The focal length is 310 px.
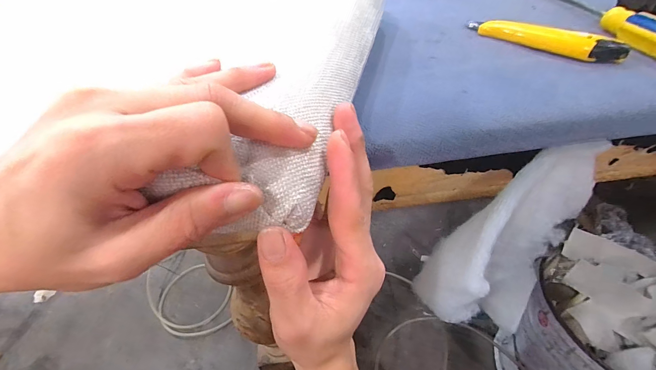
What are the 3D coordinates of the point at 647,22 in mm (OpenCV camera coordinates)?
(323, -164, 312)

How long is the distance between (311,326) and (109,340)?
1020mm

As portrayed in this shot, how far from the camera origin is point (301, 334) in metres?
0.169

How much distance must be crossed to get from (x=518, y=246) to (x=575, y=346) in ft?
0.932

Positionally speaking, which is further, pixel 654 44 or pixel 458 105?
pixel 654 44

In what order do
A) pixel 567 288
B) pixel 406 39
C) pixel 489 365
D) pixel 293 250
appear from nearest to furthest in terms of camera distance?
pixel 293 250 < pixel 406 39 < pixel 567 288 < pixel 489 365

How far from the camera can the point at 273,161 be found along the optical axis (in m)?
0.155

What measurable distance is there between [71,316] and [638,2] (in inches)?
55.72

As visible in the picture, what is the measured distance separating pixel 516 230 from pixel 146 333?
3.239ft

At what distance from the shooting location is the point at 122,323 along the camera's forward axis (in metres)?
0.919

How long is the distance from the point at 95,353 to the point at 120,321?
91 mm

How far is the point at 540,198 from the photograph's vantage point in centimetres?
33.9

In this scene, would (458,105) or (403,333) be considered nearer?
(458,105)

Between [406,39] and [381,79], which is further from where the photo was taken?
[406,39]

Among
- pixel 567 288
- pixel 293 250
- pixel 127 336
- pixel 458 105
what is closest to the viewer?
pixel 293 250

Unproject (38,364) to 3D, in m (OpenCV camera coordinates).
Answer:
(-0.802, 0.496, 0.859)

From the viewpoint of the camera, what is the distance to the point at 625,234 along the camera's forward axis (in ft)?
2.118

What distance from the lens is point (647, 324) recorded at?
0.543 metres

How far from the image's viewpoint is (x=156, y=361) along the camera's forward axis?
841 millimetres

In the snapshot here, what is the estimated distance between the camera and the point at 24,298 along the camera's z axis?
1.018 m

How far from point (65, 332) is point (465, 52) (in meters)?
1.231

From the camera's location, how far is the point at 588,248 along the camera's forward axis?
25.15 inches

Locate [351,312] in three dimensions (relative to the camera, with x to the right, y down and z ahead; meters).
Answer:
(0.014, 0.073, 0.178)
